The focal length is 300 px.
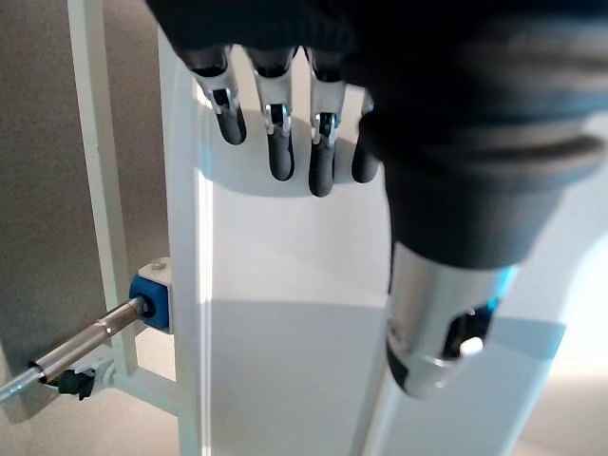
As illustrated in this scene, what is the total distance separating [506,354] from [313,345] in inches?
3.96

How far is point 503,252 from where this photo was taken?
53 millimetres

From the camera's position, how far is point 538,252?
11.6 centimetres

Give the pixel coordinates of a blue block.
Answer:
[152, 299]

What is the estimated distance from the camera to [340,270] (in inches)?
6.47

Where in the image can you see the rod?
(80, 346)

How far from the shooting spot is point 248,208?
17.3 centimetres

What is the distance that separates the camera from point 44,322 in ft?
1.552

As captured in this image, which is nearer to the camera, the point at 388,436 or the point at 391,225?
the point at 391,225

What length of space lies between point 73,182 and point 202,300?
1.431 feet

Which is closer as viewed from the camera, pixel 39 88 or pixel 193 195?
pixel 193 195

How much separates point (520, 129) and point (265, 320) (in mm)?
172

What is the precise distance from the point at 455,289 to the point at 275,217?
0.123 m

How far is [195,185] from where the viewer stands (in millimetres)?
176

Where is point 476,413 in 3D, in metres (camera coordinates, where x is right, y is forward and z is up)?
(0.083, 0.149, -0.085)

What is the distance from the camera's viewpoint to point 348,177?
14.9cm

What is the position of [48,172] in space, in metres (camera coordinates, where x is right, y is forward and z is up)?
(-0.386, 0.440, 0.106)

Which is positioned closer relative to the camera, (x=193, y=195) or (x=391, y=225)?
(x=391, y=225)

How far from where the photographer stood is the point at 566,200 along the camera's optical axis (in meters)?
0.105

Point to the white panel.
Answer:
(284, 313)
